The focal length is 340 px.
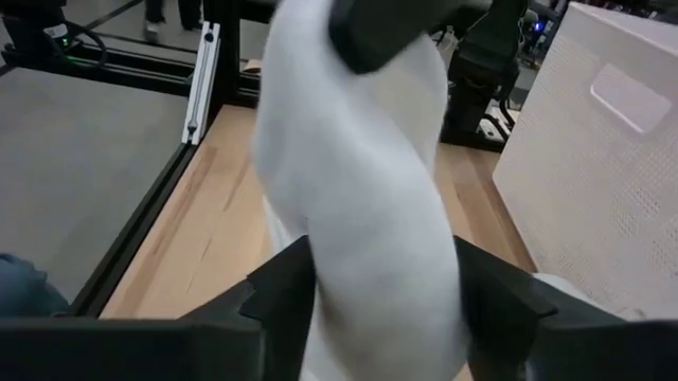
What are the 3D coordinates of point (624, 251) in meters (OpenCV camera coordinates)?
(0.217, 0.046, 0.262)

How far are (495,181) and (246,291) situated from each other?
449mm

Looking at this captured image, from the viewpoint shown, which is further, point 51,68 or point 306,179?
point 51,68

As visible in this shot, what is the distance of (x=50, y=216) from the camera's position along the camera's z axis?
1.212m

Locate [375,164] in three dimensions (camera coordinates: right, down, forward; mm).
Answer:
(6, -5, 68)

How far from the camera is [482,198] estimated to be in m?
0.441

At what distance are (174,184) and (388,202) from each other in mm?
334

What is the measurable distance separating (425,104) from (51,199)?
64.40 inches

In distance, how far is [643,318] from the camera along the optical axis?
9.63 inches

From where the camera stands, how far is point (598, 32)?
300mm

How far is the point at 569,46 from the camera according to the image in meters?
0.334

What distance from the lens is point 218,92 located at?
46.3 cm

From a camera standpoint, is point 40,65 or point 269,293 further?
point 40,65

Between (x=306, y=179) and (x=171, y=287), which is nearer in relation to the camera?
(x=306, y=179)

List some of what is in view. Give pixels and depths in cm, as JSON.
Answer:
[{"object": "white garment", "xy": [387, 266], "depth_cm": 7.2}]

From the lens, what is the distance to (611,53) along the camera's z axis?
28.3 centimetres

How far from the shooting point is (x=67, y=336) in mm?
35

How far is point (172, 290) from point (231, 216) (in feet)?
0.295
